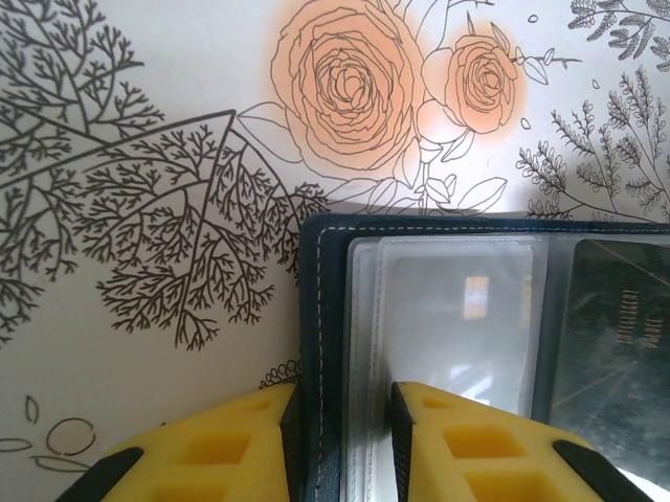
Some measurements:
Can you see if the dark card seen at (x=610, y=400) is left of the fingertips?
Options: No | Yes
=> No
